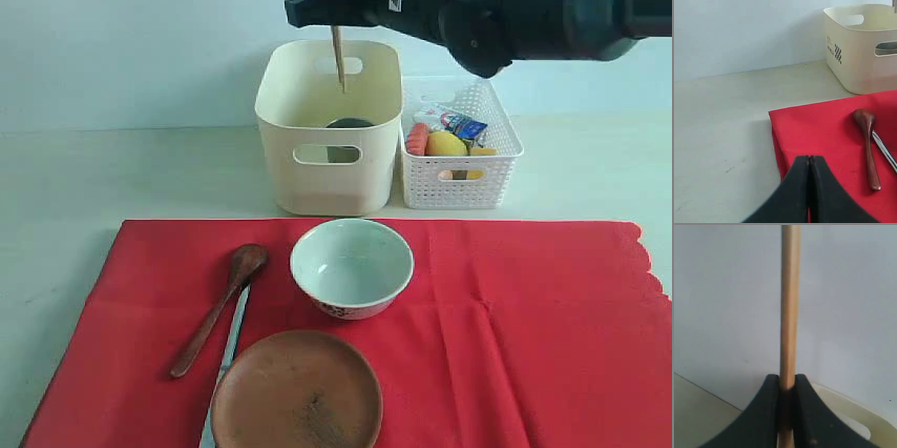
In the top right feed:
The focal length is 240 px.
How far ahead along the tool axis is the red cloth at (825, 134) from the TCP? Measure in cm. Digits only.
27.3

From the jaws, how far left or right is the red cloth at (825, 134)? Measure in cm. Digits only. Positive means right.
2.6

